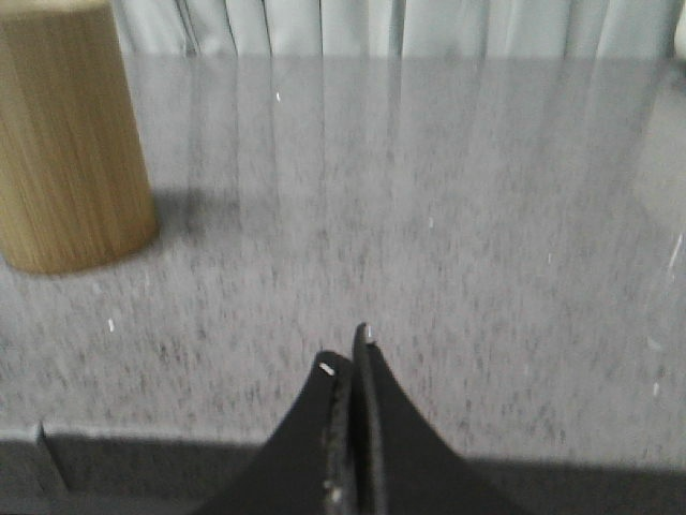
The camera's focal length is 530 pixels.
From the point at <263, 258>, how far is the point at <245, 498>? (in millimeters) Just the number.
225
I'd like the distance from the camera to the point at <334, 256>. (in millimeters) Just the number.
287
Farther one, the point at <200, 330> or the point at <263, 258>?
point at <263, 258>
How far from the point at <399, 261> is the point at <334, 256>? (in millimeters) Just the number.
35
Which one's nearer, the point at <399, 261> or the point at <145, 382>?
point at <145, 382>
